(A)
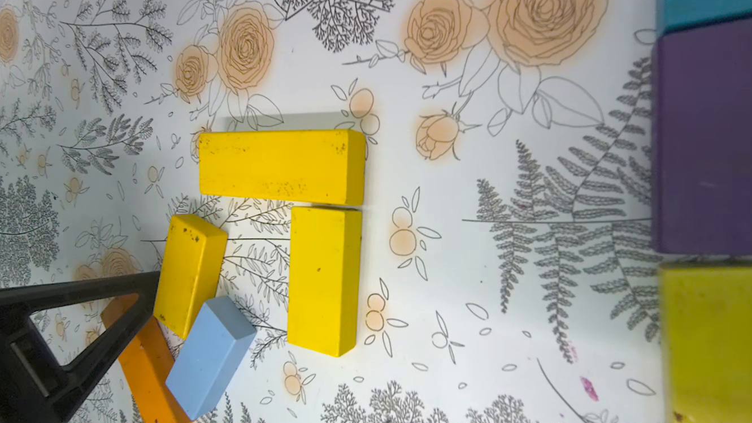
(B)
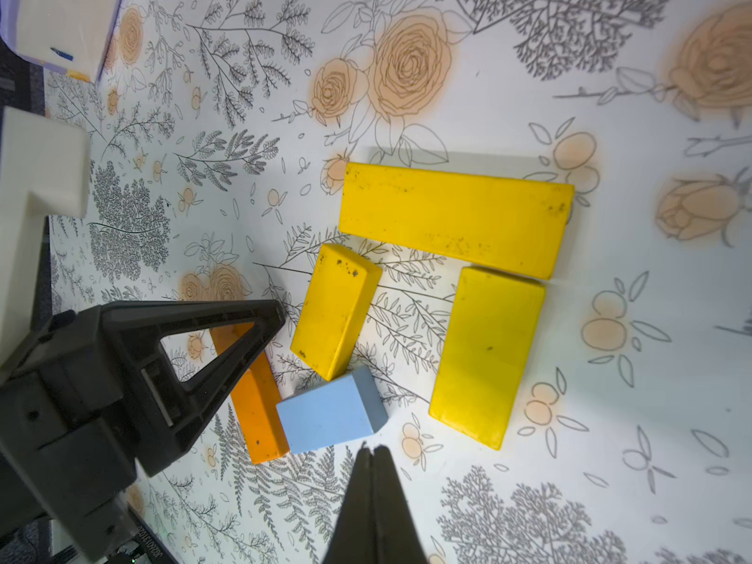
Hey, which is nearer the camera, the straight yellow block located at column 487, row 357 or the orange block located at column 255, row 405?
The straight yellow block
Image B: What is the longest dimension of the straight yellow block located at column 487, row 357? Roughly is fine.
60mm
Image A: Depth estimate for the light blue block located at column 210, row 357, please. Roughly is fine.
201mm
